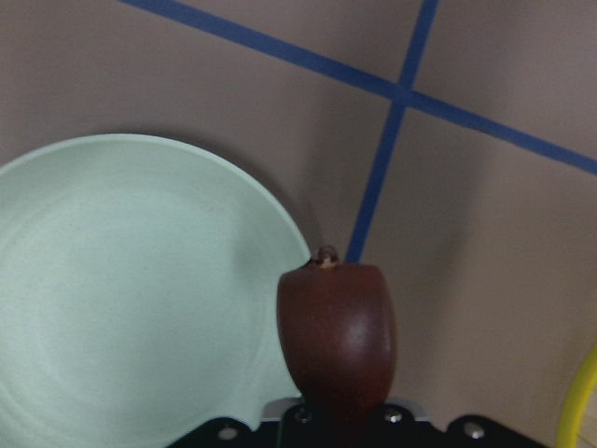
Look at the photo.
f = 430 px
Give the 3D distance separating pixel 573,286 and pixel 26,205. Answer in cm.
It's about 35.0 cm.
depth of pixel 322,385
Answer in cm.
The camera is 11.8 cm from pixel 322,385.
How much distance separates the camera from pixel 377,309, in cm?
12.3 cm or so.
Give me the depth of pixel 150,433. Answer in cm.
It's 25.2 cm away.
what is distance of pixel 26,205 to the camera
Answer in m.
It's 0.216 m away.
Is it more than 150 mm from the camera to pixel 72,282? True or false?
true
